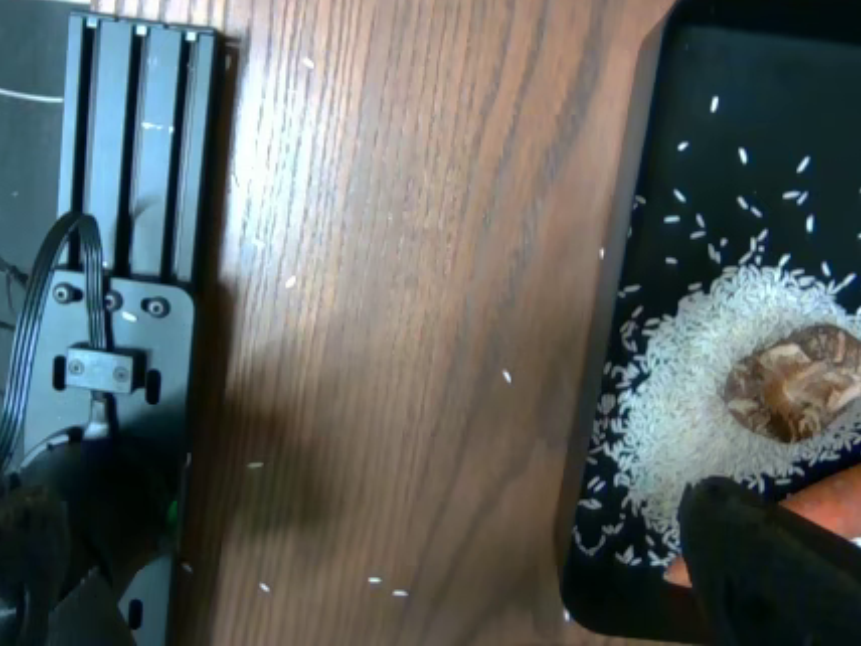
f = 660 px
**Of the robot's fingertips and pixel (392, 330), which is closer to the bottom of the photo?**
The robot's fingertips.

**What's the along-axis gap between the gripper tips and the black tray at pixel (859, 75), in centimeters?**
21.3 centimeters.

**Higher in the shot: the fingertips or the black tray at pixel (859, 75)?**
The black tray at pixel (859, 75).

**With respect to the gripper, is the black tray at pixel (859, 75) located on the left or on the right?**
Right.

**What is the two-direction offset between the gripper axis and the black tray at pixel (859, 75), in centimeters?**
Right 20.4 centimeters, up 3.2 centimeters.

